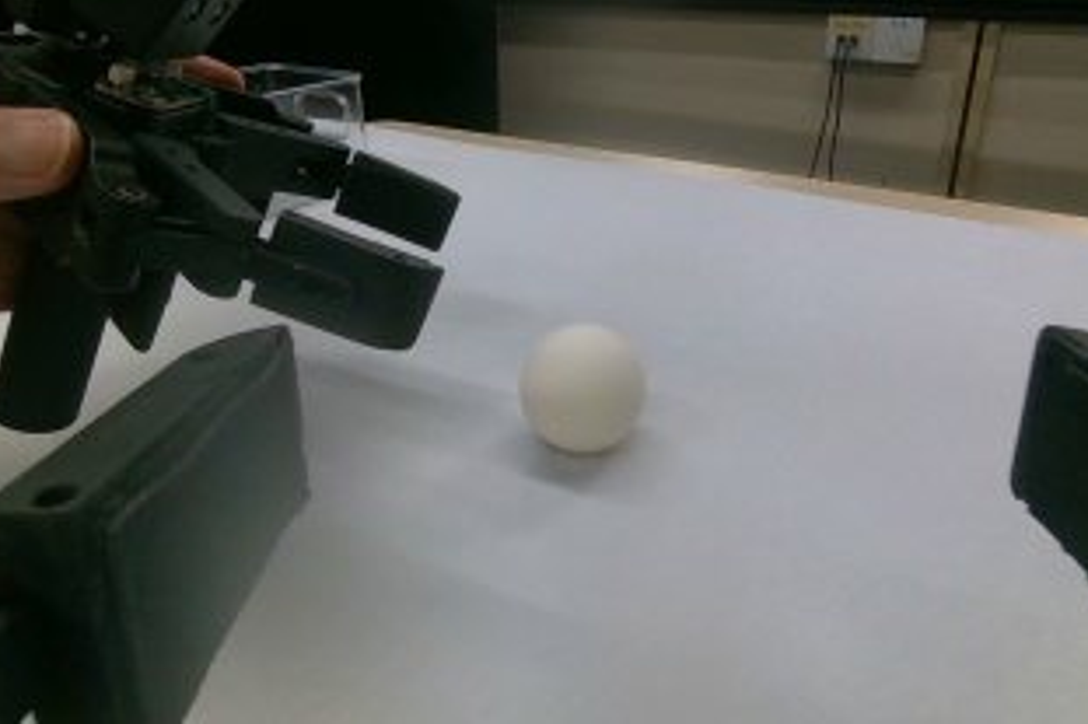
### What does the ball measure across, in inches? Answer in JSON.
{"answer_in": 1.5}

